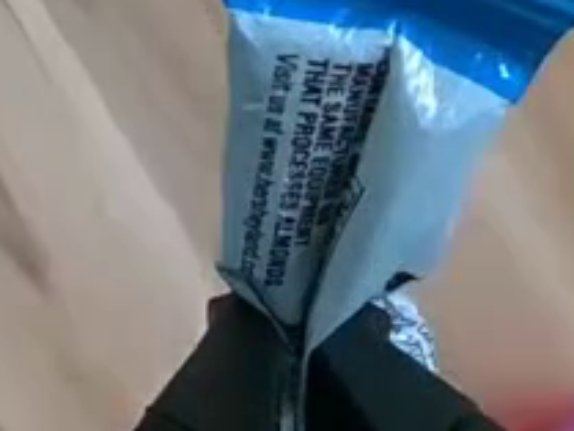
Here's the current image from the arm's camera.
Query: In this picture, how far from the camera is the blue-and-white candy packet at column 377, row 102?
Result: 8.5 cm.
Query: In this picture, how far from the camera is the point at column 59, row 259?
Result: 29.9 cm.
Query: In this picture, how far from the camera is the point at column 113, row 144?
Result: 30.1 cm.
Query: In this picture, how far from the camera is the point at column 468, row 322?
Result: 29.7 cm.
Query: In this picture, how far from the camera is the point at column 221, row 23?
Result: 30.3 cm.
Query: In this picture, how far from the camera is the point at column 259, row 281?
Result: 9.4 cm.
